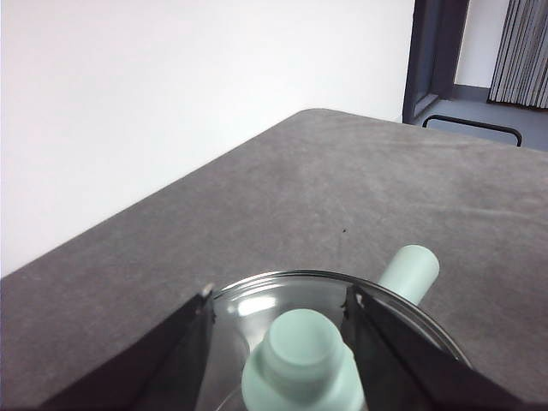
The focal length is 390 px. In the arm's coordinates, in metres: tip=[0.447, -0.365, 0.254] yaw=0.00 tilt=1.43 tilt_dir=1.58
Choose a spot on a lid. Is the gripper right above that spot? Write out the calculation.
Lid: pixel (248, 304)
Going straight down, the gripper lands at: (293, 374)
Offset right in the image: about -0.028 m
Offset up in the image: about 0.081 m
Image right, in the arm's axes = (cos(yaw), sin(yaw)) = (cos(0.00), sin(0.00)) = (1.000, 0.000)
Image up, in the arm's axes = (-sin(yaw), cos(yaw)) = (0.000, 1.000)
Move = offset right * image right + offset up * image up = -0.028 * (1.000, 0.000) + 0.081 * (0.000, 1.000) = (-0.028, 0.081) m
Target = tip + move = (0.447, -0.365) + (-0.028, 0.081) = (0.419, -0.284) m
Distance to move = sqrt((-0.028)^2 + 0.081^2) = 0.086 m
Lined up (within 0.02 m)? 0.086 >= 0.02, so no
